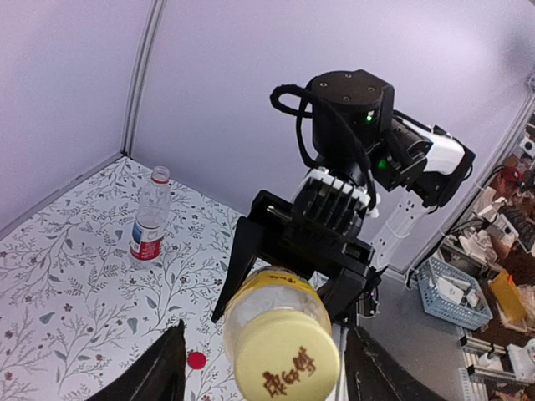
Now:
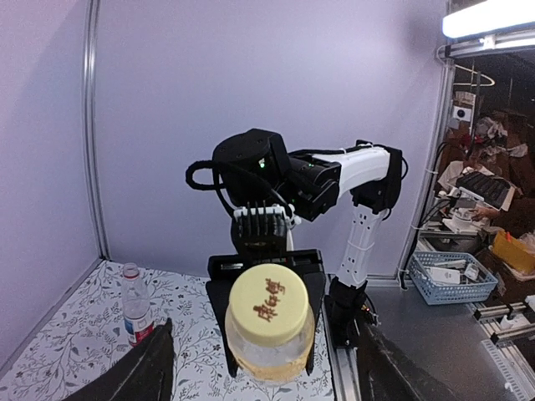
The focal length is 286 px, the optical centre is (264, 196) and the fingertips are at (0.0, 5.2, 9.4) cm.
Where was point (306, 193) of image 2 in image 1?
[395, 160]
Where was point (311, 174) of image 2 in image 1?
[405, 139]
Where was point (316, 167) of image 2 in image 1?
[411, 134]
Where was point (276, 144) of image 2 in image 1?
[387, 98]
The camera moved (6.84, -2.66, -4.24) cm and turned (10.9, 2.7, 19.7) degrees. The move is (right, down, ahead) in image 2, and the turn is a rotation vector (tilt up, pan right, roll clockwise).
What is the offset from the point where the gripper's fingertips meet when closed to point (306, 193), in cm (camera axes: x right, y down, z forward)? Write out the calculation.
Same point in image 1: (395, 160)
Lens distortion: too large to triangulate
Depth by eye: about 32.0 cm
Right of the camera = (x - centre x) * depth / focal length = (306 - 264) * 32.0 / 286 = 4.7 cm
Down from the camera = (y - centre y) * depth / focal length = (193 - 196) * 32.0 / 286 = -0.3 cm
Offset = (right, down, depth) - fingertips = (4.7, -0.3, 32.0) - (0.0, 5.2, 9.4) = (4.7, -5.5, 22.6) cm
Between the fingers? no
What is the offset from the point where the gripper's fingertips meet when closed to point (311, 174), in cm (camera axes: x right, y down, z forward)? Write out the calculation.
Same point in image 1: (405, 139)
Lens distortion: too large to triangulate
Depth by eye: about 32.5 cm
Right of the camera = (x - centre x) * depth / focal length = (311 - 264) * 32.5 / 286 = 5.3 cm
Down from the camera = (y - centre y) * depth / focal length = (174 - 196) * 32.5 / 286 = -2.5 cm
Offset = (right, down, depth) - fingertips = (5.3, -2.5, 32.5) - (0.0, 5.2, 9.4) = (5.3, -7.7, 23.1) cm
Between the fingers? no
